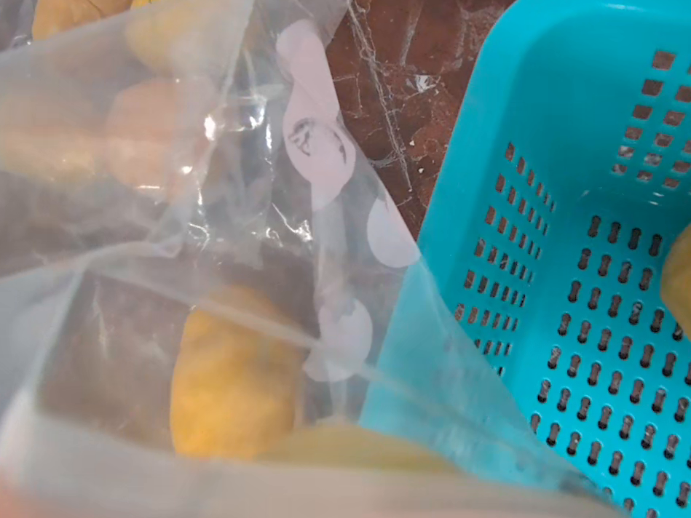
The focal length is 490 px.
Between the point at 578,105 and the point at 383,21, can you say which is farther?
the point at 383,21

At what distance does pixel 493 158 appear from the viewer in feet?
0.48

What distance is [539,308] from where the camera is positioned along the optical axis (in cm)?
22.6

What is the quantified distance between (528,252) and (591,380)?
0.216 ft

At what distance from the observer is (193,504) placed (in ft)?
0.27

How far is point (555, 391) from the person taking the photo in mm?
221

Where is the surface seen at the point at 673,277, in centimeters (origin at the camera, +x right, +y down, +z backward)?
(12.5, 0.6, -17.5)

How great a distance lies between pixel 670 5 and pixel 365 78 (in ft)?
0.57

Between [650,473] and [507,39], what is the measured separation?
0.18m

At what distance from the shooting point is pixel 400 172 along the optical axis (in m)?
0.26

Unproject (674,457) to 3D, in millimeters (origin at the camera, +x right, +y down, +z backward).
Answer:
(140, 78, -201)

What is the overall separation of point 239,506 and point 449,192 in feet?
0.33

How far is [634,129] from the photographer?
17.6cm

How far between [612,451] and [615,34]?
0.16 meters

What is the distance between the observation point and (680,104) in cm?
15.4

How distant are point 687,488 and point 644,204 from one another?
0.11m

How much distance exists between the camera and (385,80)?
0.894 feet

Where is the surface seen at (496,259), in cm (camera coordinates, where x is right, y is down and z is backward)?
(5.5, 0.0, -17.3)

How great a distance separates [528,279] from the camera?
21.1 cm

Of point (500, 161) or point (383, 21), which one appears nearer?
point (500, 161)
